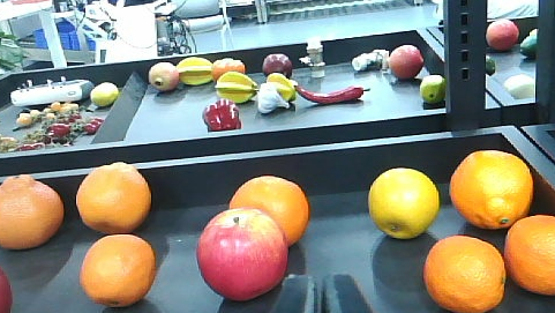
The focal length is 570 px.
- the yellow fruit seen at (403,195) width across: 82 mm
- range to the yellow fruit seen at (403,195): 647 mm
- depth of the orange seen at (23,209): 721 mm
